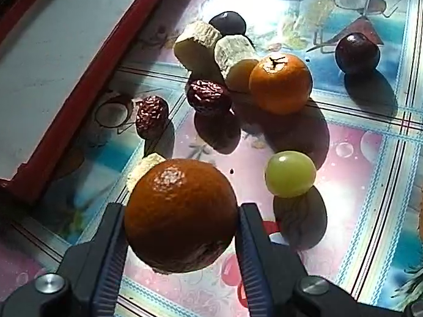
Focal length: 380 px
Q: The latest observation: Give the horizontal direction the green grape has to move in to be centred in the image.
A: Left.
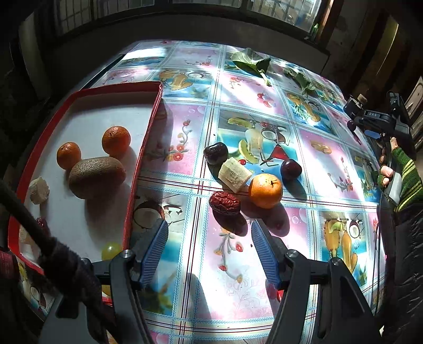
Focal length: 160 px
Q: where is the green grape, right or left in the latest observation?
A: Left.
